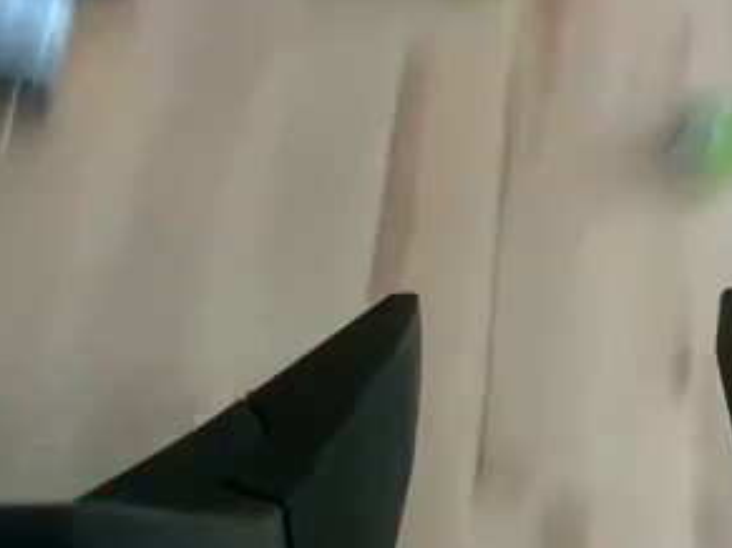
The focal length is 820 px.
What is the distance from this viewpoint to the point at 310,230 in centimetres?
27.2

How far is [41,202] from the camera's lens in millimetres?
250

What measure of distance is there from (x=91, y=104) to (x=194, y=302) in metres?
0.07

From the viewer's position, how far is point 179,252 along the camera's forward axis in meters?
0.26

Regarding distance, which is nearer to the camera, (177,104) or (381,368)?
(381,368)

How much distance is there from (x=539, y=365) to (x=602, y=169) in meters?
0.08

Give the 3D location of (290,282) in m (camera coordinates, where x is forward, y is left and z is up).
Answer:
(0.266, 0.022, -0.002)

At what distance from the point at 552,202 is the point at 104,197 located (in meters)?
0.15

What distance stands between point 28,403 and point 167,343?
3.7cm

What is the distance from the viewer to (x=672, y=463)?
294 millimetres

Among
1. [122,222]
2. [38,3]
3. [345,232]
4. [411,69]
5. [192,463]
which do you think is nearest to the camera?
[192,463]

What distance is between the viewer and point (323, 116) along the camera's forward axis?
0.28 metres

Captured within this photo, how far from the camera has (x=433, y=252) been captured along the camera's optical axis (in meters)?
0.28

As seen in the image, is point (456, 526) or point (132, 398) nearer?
point (132, 398)

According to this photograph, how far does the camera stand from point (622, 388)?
0.30 metres

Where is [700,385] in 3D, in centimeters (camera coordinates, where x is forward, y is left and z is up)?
(30.5, -12.9, -4.4)

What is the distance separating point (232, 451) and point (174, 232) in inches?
7.72

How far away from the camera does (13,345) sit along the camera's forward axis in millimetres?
240

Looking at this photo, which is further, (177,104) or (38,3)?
(177,104)

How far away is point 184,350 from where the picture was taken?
0.828ft

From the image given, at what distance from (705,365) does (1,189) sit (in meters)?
0.25

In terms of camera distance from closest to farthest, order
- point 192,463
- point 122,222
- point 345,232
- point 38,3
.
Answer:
point 192,463 < point 38,3 < point 122,222 < point 345,232

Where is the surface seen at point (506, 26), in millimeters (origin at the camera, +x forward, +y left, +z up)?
(316, -55, 98)
